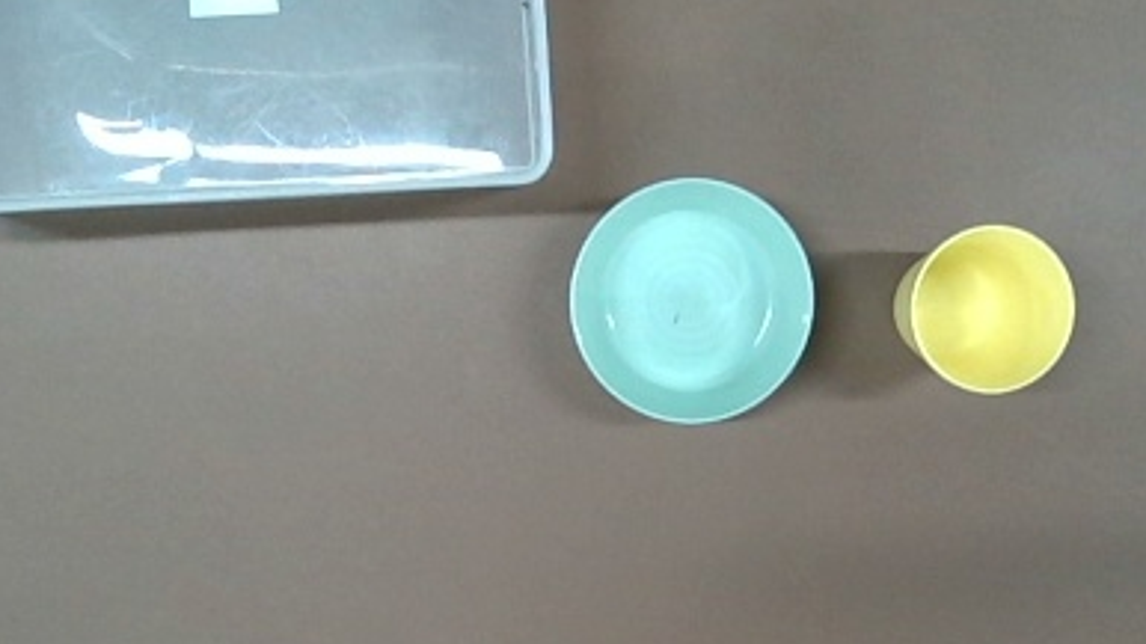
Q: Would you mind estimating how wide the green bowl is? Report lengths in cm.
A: 12 centimetres.
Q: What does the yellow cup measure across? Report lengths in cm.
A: 9 centimetres.
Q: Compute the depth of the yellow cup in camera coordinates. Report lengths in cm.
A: 60 centimetres.
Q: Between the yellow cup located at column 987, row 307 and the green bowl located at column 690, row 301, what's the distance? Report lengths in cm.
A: 15 centimetres.
